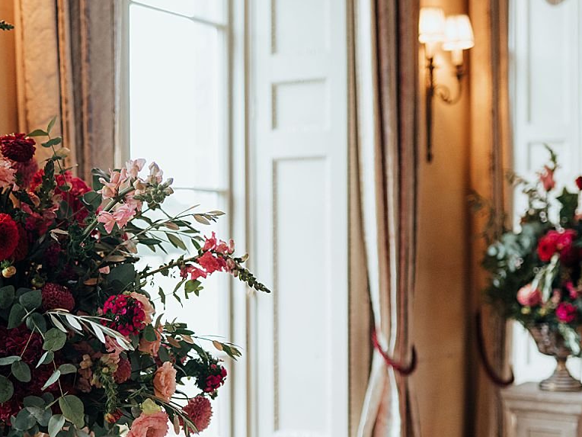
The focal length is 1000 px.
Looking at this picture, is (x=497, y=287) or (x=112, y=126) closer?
(x=112, y=126)

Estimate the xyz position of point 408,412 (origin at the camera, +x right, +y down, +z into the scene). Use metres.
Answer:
(0.48, 0.80, 4.07)

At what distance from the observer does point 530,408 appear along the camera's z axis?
469 cm

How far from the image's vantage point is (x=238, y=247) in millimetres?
4128

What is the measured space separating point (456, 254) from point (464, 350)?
50 cm

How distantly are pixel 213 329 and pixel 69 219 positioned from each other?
2.27 m

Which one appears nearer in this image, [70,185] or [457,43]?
[70,185]

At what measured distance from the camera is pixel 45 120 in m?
2.60

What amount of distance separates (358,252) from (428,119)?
0.94m

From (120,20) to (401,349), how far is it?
1920mm

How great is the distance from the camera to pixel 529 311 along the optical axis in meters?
4.61

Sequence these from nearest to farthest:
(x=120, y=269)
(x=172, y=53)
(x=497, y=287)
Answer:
(x=120, y=269), (x=172, y=53), (x=497, y=287)

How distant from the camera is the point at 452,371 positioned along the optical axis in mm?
4993

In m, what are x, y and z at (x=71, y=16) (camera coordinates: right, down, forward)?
(-0.59, -0.54, 2.67)

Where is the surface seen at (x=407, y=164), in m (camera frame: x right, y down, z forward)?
(0.48, -0.22, 4.16)

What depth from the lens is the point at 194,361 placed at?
188cm

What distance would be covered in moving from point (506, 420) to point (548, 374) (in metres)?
1.27

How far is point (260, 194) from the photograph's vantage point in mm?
4123

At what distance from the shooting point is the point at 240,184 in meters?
4.13

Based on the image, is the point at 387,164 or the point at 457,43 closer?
the point at 387,164

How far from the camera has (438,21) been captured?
4727 mm

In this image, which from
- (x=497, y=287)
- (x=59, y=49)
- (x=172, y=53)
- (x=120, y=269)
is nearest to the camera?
(x=120, y=269)

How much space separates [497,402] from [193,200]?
2.02 metres
